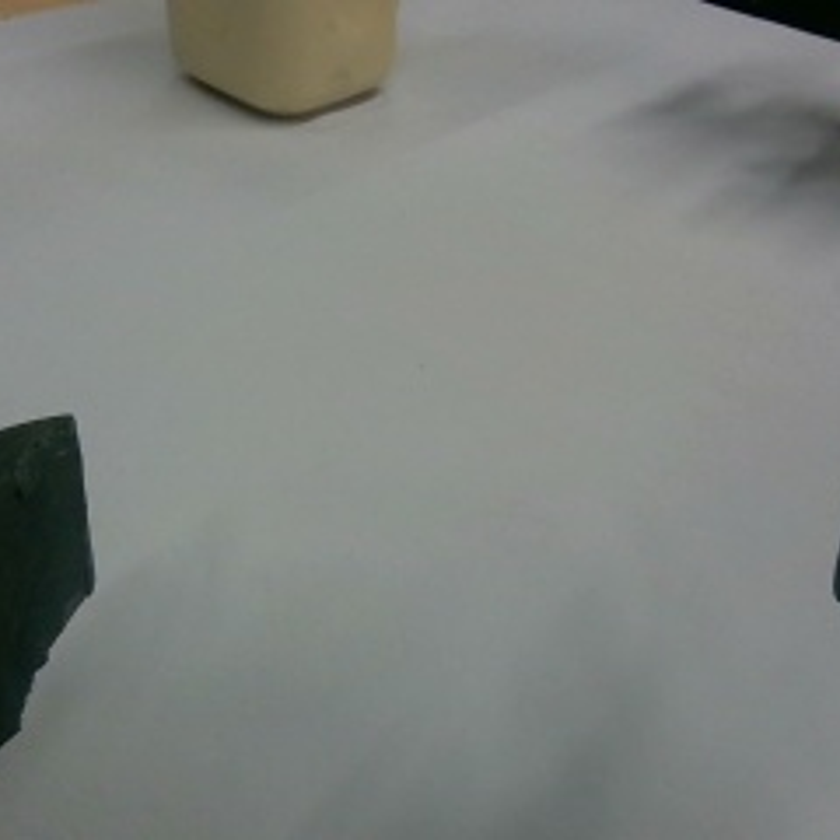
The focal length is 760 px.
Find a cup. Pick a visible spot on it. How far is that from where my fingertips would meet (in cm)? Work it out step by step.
Where the fingertips would meet: at (457, 471), depth ~ 11.4 cm
Cup: at (285, 54), depth ~ 30.8 cm
Forward = object depth - fingertip depth = 30.8 - 11.4 = 19.4 cm
Right of the fingertips ~ -5.3 cm
Down from the fingertips ~ -15.6 cm
Straight-line distance = sqrt(forward**2 + right**2 + down**2) = sqrt(19.4**2 + (-5.3)**2 + (-15.6)**2) = 25.5 cm
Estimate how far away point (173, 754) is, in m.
0.141
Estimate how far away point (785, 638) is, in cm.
17.2
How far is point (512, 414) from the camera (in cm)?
21.5
